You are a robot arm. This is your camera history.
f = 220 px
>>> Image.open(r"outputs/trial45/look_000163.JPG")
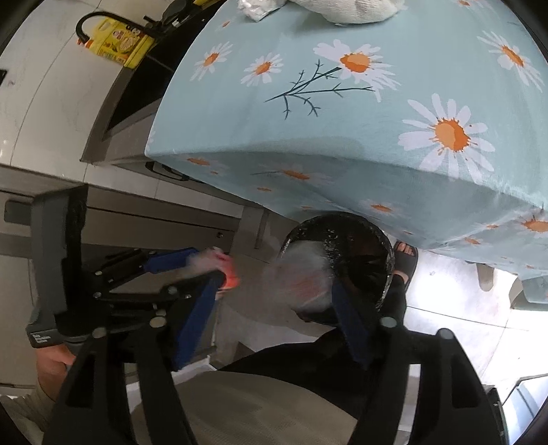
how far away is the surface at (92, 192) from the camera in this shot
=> 51.7 centimetres
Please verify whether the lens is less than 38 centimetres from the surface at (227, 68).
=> Yes
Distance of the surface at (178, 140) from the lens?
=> 18.6 centimetres
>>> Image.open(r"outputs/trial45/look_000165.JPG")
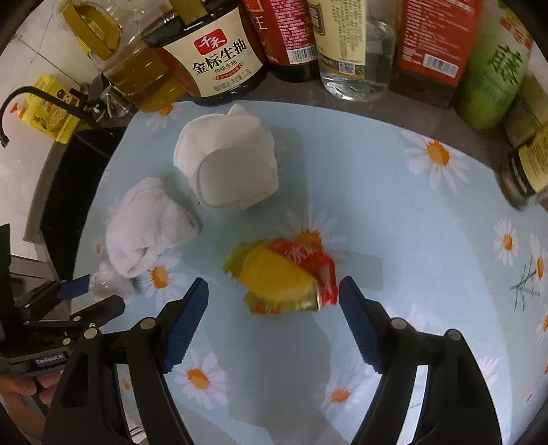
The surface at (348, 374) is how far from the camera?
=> 11.5 centimetres
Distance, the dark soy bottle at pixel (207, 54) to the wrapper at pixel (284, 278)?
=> 18.8 centimetres
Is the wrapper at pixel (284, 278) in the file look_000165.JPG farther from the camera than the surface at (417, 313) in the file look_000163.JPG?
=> No
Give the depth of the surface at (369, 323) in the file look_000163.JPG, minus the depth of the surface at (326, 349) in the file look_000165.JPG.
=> -5.7 centimetres
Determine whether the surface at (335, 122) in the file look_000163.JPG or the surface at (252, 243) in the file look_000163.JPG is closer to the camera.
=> The surface at (335, 122) in the file look_000163.JPG
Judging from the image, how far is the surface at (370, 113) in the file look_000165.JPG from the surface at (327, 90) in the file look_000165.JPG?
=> 4.8 centimetres
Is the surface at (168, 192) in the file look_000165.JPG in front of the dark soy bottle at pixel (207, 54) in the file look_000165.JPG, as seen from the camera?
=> No
